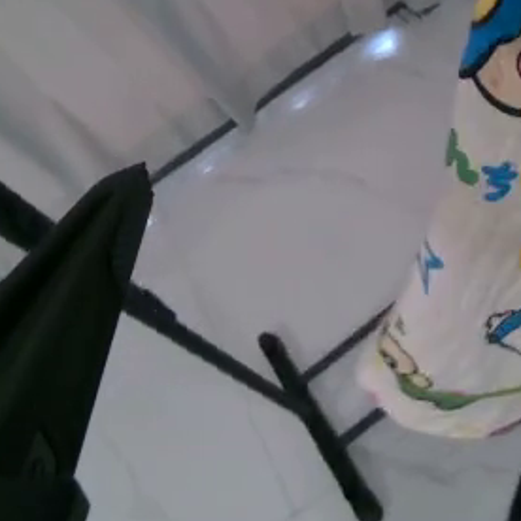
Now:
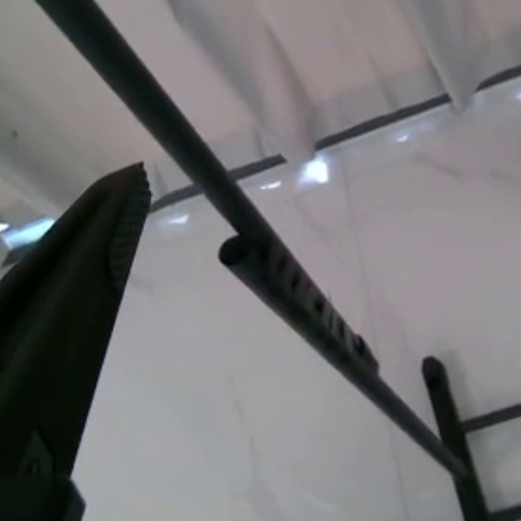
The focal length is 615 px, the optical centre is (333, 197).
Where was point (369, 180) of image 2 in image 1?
[184, 210]
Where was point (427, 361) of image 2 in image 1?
[262, 336]
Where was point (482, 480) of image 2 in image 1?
[328, 414]
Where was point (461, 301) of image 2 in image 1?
[282, 281]
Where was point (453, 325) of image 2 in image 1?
[280, 303]
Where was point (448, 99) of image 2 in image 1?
[234, 123]
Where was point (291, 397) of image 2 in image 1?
[157, 416]
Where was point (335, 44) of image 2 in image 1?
[118, 99]
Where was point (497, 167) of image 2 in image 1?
[287, 166]
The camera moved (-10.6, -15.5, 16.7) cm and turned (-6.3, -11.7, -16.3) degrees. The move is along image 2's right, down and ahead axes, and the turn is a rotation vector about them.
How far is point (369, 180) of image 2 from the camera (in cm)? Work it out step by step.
In image 1: (184, 210)
Lens distortion: small
Without the rotation = (184, 210) rotated by (6.3, 11.7, 16.3) degrees = (322, 119)
Shift in y = 119 − 180 = -61 px
Pixels from centre = 119 − 197 = -78 px
Depth = (focal length × move down − pixels from centre × move ahead) / shift = (615 × (-15.5) − (-78) × 16.7) / (-61) = (-9532.5 − (-1302.6)) / (-61) = -8229.9 / (-61) = 134.9 cm
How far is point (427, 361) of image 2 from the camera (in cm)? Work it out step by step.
In image 1: (262, 336)
Lens distortion: small
Without the rotation = (262, 336) rotated by (6.3, 11.7, 16.3) degrees = (361, 259)
Shift in y = 259 − 361 = -102 px
Pixels from centre = 259 − 197 = 62 px
Depth = (focal length × move down − pixels from centre × move ahead) / shift = (615 × (-15.5) − 62 × 16.7) / (-102) = (-9532.5 − 1035.4) / (-102) = -10567.9 / (-102) = 103.6 cm
